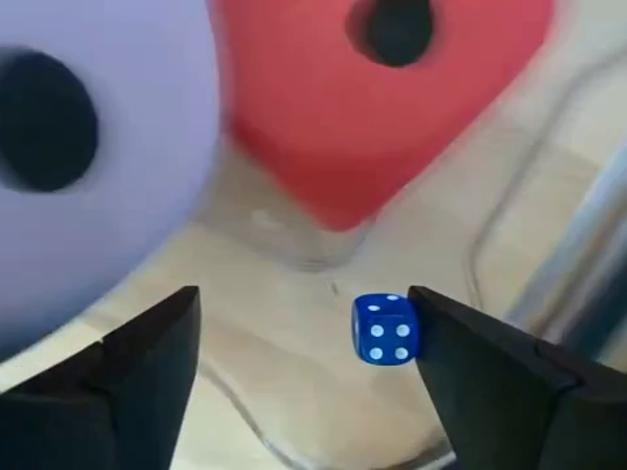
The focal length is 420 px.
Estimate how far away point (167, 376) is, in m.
0.080
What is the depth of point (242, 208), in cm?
19.3
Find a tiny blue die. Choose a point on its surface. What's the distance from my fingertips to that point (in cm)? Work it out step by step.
Where the fingertips would meet: at (310, 307), depth ~ 10.9 cm
Tiny blue die: at (385, 328), depth ~ 9.4 cm
Ahead = object depth - fingertip depth = 9.4 - 10.9 = -1.5 cm
Right of the fingertips ~ 1.5 cm
Down from the fingertips ~ 0.2 cm
Total distance = sqrt(ahead**2 + right**2 + down**2) = sqrt((-1.5)**2 + 1.5**2 + 0.2**2) = 2.1 cm
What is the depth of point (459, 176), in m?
0.185
